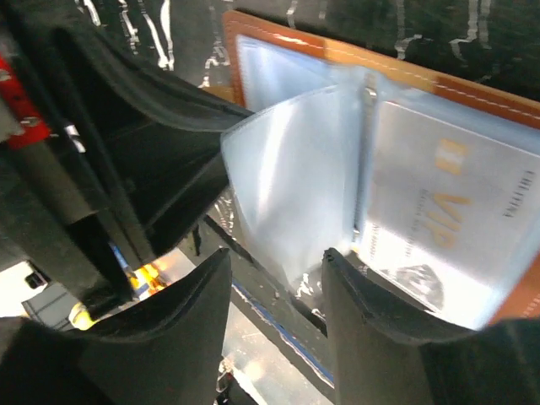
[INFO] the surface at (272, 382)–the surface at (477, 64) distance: 53.1 cm
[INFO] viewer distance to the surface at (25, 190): 7.6 cm
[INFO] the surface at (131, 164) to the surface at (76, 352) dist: 8.5 cm
